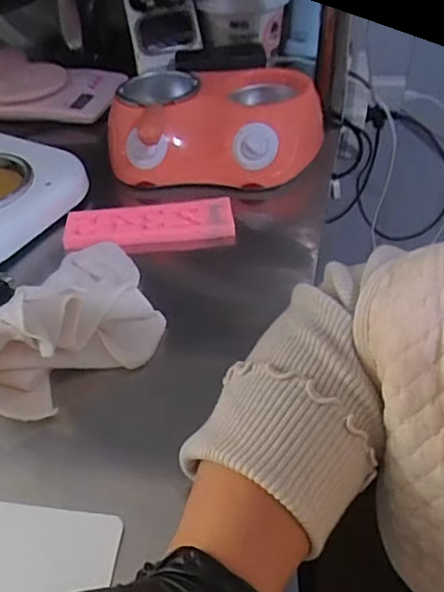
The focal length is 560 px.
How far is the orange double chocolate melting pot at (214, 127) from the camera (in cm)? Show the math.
Opposite edges: (108, 127), (324, 127)
Actual size ≈ 25.5 cm
Size in the image = 324 - 108 = 216 px
Distance from the camera = focal length * actual size / size in the image = 560 * 25.5 / 216 = 66.1 cm
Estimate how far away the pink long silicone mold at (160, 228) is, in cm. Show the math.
Opposite edges: (62, 237), (234, 219)
Actual size ≈ 18.2 cm
Size in the image = sqrt((234 - 62)^2 + (237 - 219)^2) = 173 px
Distance from the camera = focal length * actual size / size in the image = 560 * 18.2 / 173 = 58.9 cm
